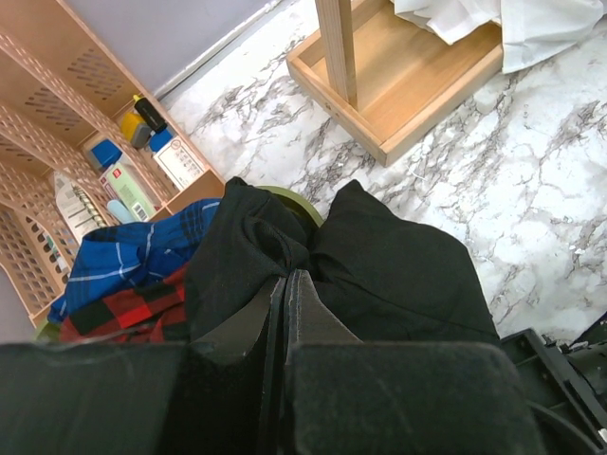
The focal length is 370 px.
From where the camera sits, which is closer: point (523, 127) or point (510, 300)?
point (510, 300)

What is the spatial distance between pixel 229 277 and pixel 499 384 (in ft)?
0.495

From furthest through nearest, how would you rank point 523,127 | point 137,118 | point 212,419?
1. point 137,118
2. point 523,127
3. point 212,419

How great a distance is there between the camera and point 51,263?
0.618 metres

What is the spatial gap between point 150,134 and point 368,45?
1.311 feet

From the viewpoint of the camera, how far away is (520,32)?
528 millimetres

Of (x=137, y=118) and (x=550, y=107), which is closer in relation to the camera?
(x=550, y=107)

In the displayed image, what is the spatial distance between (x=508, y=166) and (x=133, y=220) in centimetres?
56.3

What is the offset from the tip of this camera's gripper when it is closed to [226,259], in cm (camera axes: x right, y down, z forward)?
(-3.1, -0.6, 2.8)

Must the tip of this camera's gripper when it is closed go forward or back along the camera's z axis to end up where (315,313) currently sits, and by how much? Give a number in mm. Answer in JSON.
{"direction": "back", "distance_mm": 52}

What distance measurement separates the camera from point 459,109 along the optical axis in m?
0.580

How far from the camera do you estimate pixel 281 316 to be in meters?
0.097

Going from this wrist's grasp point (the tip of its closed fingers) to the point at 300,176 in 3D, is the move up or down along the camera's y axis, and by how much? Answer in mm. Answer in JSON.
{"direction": "up", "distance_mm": 107}

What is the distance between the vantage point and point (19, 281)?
1.757 feet

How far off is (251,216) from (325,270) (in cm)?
4.7

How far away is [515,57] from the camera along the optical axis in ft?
1.768

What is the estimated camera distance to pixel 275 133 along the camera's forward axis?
0.620 metres

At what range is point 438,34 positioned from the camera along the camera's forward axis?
21.70 inches

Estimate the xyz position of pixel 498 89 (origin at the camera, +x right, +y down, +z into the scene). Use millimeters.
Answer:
(300, -224, 578)

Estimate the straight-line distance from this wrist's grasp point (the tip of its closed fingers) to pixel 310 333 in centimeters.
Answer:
6.6

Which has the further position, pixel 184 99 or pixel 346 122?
pixel 184 99

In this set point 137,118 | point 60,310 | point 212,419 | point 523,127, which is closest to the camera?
point 212,419

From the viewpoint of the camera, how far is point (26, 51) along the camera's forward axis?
18.95 inches

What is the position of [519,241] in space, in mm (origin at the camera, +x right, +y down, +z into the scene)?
(299, 12, 520)

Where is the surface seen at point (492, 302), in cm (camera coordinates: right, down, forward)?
(25.5, 9.6, 50.6)

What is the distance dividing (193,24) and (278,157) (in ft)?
0.918

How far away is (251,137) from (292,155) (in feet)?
0.262
